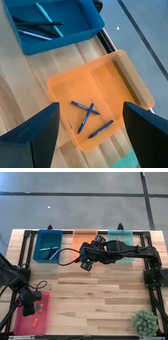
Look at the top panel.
Q1. What distance lies between the orange bin near (133, 86) and the tips of the gripper (cm)? Round it. Write numbers in words.
A1. forty-one centimetres

Q2. Gripper-frame vertical error to the short blue sticks near (86, 116) (cm)? Round it. Write numbers in words.
A2. down: eighteen centimetres

Q3. my fingertips and the mint bin near (128, 160), less than 50 centimetres apart?
A3. yes

Q4. The short blue sticks near (86, 116) is how far from the camera (cm)? Round it. Write numbers in words.
A4. forty-two centimetres

